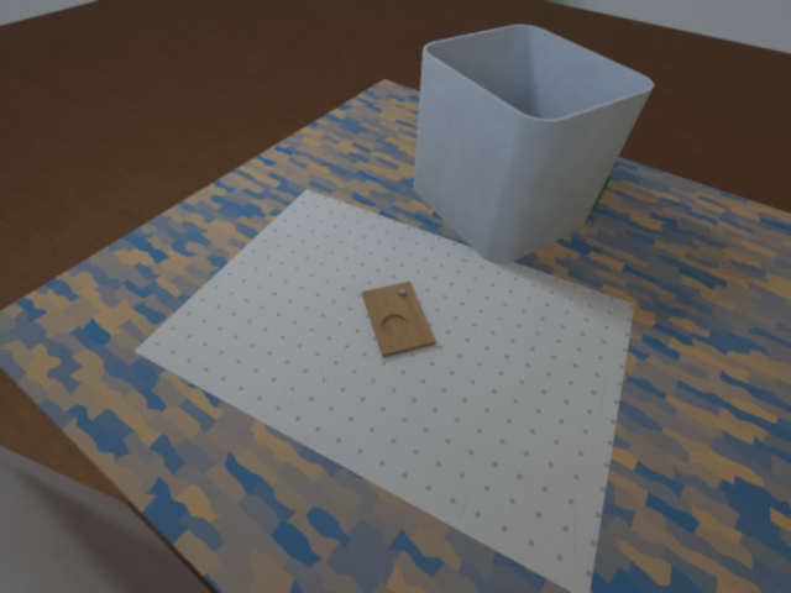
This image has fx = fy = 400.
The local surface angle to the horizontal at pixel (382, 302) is 0 deg.
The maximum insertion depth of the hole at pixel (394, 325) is 0.2 in.
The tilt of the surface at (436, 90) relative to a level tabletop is 90 deg.
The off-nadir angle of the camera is 39 deg.
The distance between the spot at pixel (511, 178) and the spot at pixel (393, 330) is 11.3 in.
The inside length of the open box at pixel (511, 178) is 11.2 in.
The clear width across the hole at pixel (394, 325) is 1.7 in.
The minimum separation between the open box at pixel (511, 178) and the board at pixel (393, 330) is 5.8 in.
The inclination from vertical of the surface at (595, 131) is 0 deg.
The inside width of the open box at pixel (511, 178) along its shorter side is 9.5 in.
